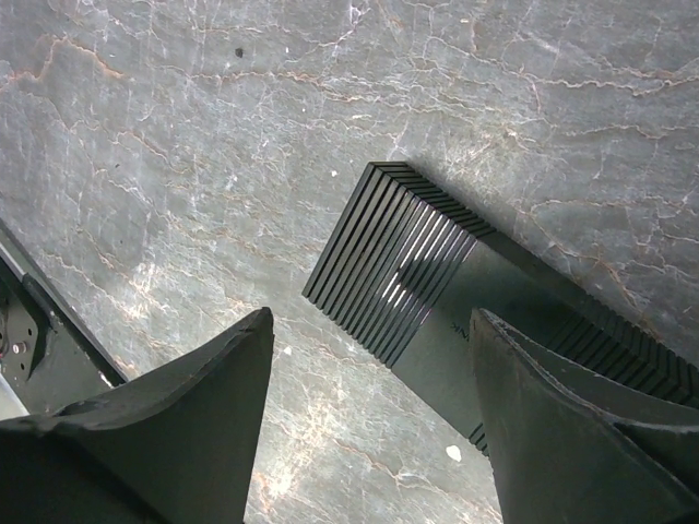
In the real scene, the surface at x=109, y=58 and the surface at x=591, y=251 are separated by 11.7 inches, point to point.
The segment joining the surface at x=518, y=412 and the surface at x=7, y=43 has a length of 17.3 inches.
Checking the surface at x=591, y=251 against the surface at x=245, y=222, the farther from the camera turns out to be the surface at x=245, y=222.
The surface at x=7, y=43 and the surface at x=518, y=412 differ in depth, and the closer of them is the surface at x=518, y=412.
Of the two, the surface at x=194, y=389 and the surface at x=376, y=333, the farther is the surface at x=376, y=333.
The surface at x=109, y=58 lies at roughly 11.7 inches from the camera.
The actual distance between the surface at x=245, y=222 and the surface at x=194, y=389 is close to 6.9 inches.
